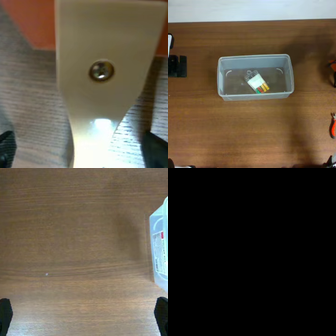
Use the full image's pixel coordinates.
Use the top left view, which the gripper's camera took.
### whats the distance gripper tips -> the cream tool handle seen at (108, 70)
5.7 centimetres

